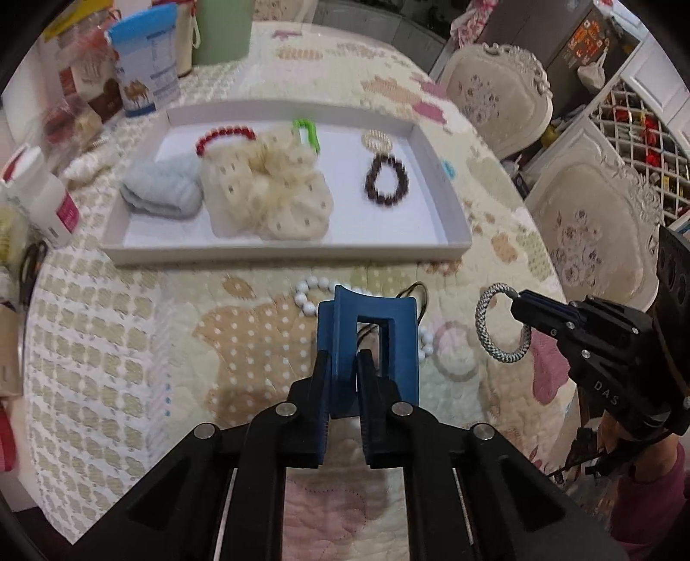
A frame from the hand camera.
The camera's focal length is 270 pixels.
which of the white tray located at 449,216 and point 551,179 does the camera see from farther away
Probably point 551,179.

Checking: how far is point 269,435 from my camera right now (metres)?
About 0.062 metres from the camera.

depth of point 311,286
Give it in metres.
Roughly 0.207 metres from the viewpoint.

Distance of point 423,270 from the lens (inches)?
Roughly 9.7 inches from the viewpoint.

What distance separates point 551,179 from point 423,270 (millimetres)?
I get 665 millimetres.

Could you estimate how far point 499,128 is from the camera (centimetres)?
About 62.6 centimetres.

